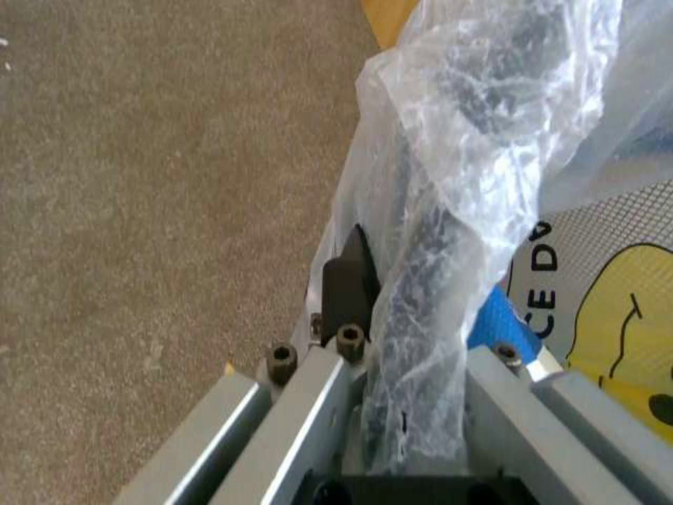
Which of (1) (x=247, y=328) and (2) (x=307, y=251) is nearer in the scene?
(1) (x=247, y=328)

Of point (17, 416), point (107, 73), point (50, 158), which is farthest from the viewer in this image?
point (107, 73)

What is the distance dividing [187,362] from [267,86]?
0.901 feet

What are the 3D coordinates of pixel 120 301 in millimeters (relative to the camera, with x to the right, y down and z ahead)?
(-208, 34, 328)

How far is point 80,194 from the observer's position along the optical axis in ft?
1.128

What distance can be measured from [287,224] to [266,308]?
0.080 m

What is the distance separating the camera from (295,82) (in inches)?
18.10

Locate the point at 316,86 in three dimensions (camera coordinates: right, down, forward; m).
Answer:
(-0.026, -0.174, 0.468)

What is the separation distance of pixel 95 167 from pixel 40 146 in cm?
5.3

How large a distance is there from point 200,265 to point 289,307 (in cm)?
10.0

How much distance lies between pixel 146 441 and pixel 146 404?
0.024 m

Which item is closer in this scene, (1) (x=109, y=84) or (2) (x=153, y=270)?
(2) (x=153, y=270)

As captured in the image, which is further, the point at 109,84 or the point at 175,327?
the point at 109,84

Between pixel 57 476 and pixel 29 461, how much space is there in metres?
0.023

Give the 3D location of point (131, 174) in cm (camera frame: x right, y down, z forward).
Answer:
(-22.0, -6.6, 36.5)

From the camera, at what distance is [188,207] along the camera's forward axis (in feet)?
1.222

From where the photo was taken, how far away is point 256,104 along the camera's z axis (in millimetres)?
433

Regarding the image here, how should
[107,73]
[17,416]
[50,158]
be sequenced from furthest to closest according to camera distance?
[107,73], [50,158], [17,416]

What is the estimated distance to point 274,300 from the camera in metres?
0.372

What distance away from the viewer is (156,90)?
39.9 centimetres

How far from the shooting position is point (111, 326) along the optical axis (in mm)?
319

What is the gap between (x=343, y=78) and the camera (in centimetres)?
48.4

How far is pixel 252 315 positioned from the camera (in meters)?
0.361
